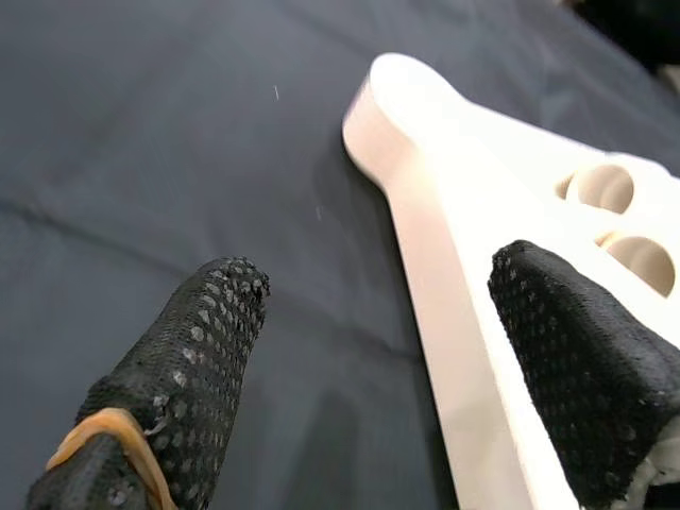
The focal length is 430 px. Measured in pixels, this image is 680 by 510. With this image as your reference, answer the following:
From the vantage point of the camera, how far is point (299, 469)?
0.423 ft

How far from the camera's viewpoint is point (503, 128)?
22.8 centimetres

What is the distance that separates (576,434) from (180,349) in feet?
0.205

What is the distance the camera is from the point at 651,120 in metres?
0.494

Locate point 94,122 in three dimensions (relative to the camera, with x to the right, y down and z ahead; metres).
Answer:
(-0.091, -0.046, 0.155)

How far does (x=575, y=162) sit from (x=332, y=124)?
0.480 feet

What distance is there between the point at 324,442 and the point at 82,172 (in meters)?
0.121

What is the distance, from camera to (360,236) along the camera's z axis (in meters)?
0.192

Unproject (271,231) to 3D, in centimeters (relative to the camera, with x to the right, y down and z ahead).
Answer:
(-2.8, -0.8, 17.0)

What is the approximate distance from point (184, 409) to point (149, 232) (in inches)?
3.88

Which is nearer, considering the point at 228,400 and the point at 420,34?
the point at 228,400

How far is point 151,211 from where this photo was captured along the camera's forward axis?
149 millimetres

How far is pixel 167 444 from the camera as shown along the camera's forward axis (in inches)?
2.30

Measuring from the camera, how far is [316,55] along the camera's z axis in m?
0.241

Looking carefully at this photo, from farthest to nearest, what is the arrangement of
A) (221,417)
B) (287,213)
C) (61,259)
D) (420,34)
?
(420,34) > (287,213) > (61,259) > (221,417)

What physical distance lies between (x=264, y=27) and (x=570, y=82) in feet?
1.064

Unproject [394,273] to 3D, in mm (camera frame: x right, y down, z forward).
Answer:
(23, 10, 190)

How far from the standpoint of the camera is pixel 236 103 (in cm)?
19.4

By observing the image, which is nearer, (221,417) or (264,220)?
(221,417)

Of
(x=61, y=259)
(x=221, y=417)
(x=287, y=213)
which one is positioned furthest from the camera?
(x=287, y=213)

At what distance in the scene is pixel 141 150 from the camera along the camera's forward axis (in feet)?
0.519

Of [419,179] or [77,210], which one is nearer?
[77,210]

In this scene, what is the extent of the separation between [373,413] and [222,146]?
0.398ft
